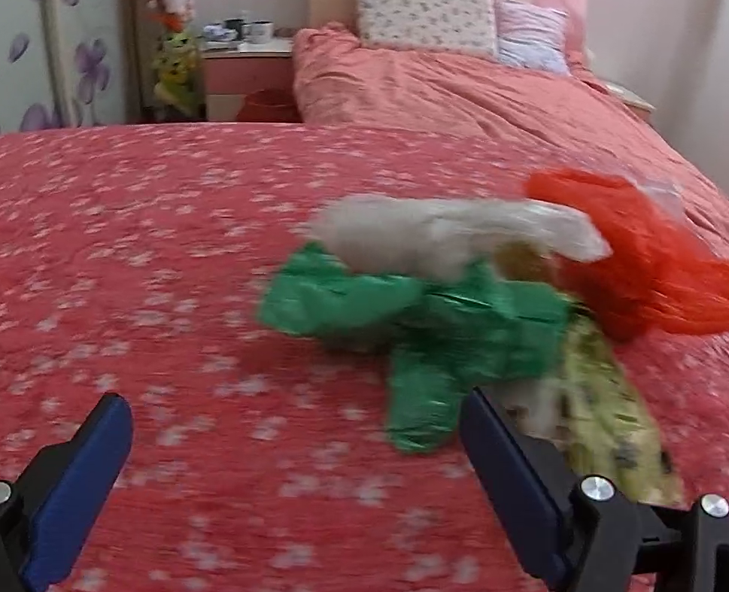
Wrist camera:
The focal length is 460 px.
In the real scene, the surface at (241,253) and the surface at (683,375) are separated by 28.0 cm, point to point.
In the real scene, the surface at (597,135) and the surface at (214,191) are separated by 149.5 cm, point to point.
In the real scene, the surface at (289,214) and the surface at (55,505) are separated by 25.2 cm, point to point.
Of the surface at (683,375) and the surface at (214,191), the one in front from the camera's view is the surface at (683,375).
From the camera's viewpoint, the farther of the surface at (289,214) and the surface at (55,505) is the surface at (289,214).
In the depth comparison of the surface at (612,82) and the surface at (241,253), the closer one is the surface at (241,253).
